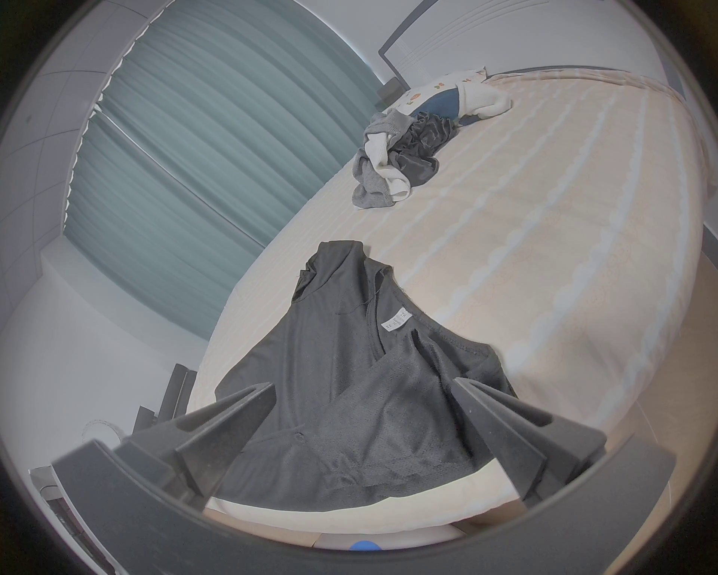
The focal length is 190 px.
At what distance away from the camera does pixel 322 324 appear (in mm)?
294

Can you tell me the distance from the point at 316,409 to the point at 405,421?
0.418ft

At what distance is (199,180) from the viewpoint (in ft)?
4.025

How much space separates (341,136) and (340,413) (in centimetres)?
178.0

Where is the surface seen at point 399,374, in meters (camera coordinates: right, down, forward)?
(0.032, 0.070, 0.146)

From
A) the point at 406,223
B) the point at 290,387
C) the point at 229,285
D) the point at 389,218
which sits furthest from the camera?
the point at 229,285

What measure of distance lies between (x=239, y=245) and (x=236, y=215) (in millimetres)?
288

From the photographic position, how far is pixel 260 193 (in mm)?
1433

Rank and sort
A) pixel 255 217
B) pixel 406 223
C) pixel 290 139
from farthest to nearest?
pixel 255 217, pixel 290 139, pixel 406 223

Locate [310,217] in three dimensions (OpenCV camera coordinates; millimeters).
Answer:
(-224, -326, 860)

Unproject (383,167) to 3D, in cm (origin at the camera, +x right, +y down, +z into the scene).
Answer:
(5.0, -24.3, 35.2)

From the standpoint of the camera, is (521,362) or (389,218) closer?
(521,362)

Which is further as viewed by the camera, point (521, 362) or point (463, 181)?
point (463, 181)

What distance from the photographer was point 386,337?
0.207 meters

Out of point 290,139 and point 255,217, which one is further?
point 255,217

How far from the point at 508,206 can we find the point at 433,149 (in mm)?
302

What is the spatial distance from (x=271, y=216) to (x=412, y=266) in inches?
65.88

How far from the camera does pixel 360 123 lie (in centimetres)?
129.9

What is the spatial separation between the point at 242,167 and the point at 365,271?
1.676m

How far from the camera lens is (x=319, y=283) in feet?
1.217

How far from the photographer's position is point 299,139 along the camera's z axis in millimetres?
1267

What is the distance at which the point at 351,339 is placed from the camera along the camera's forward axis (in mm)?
233

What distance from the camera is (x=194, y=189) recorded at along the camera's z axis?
1.251 meters
